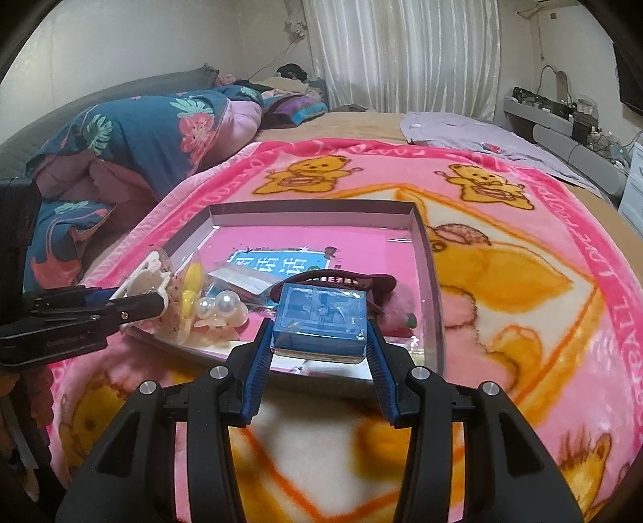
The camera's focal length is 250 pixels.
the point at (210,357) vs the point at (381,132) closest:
The point at (210,357)
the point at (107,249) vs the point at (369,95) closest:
The point at (107,249)
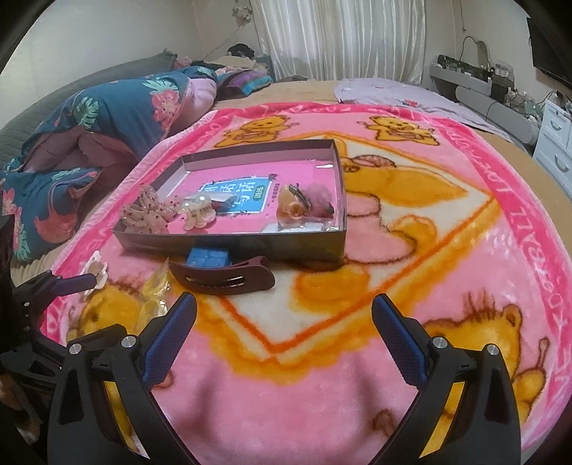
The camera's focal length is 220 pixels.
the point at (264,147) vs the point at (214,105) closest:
The point at (264,147)
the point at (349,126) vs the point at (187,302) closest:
The point at (187,302)
